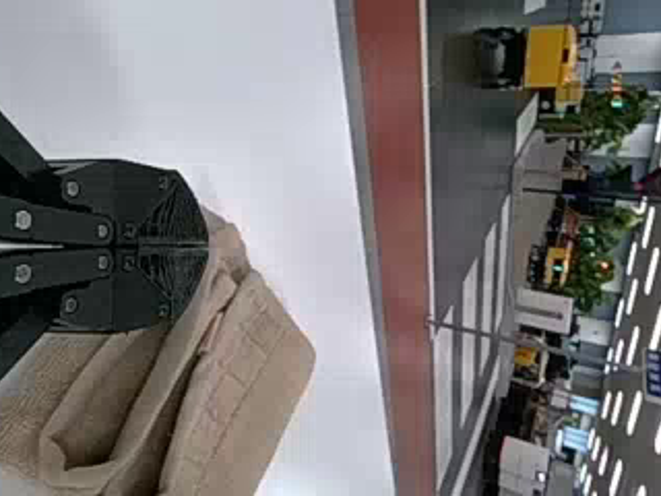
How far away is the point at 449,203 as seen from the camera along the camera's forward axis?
3.77m

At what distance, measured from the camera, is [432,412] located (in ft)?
13.95

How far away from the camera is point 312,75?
1.382ft

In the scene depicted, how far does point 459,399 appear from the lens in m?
5.29

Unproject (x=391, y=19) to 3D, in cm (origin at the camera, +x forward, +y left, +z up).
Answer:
(231.8, -32.1, 120.0)

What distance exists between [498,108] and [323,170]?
514.7 cm

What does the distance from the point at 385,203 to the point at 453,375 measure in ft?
9.71

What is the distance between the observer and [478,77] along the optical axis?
4016mm

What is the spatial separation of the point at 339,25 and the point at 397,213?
1.21 meters

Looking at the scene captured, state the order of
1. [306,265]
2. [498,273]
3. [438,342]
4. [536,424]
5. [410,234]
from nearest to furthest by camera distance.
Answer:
[306,265] → [410,234] → [438,342] → [498,273] → [536,424]

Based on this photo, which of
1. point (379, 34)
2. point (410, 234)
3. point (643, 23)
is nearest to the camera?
point (379, 34)

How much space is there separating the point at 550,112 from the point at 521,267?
291.1 centimetres

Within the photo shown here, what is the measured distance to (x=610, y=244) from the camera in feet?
38.15

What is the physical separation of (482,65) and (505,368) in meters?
5.88

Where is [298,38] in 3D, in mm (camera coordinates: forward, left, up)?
(396, 28, 186)

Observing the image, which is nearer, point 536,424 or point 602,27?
point 536,424

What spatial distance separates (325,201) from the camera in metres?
0.47

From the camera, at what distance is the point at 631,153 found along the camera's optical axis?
38.872ft

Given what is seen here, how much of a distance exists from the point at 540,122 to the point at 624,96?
1.79 meters

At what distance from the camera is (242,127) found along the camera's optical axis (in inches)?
14.22

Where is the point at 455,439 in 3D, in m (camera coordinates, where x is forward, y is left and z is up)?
(5.433, -1.546, -2.364)

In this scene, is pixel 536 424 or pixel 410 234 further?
pixel 536 424

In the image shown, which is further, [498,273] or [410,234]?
[498,273]
